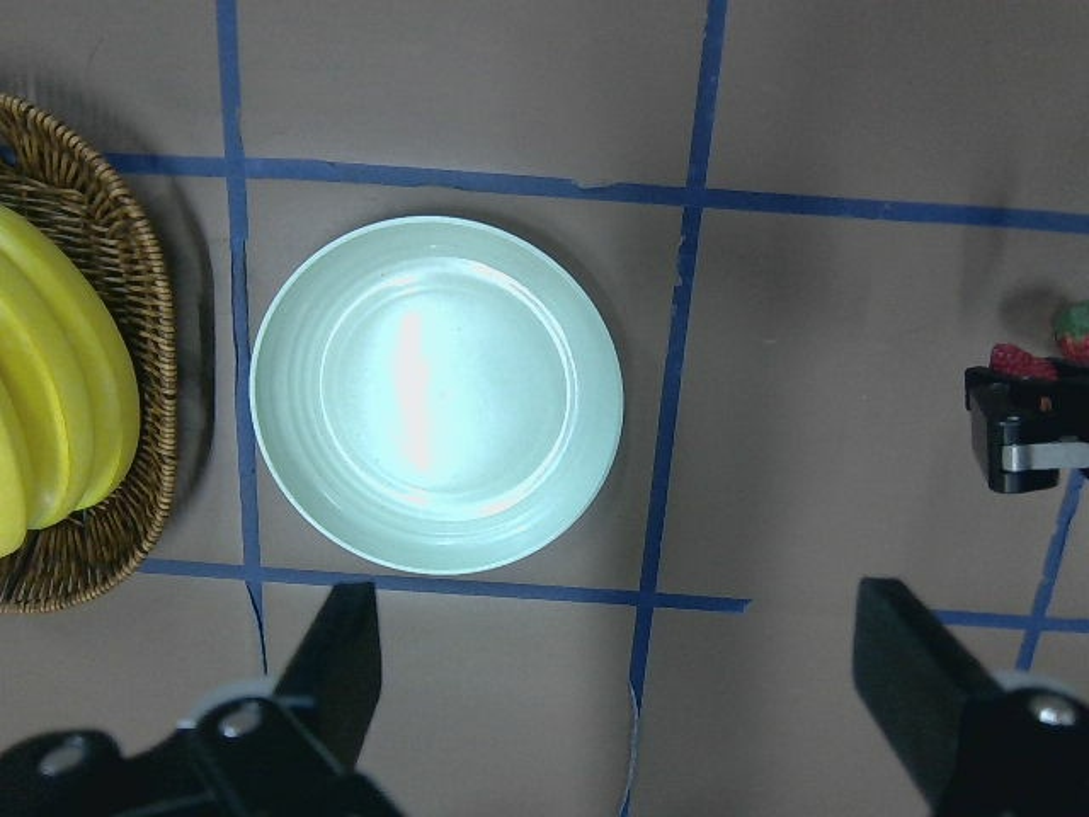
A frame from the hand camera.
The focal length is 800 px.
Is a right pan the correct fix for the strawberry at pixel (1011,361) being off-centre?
yes
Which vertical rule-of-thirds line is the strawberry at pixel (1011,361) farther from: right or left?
left
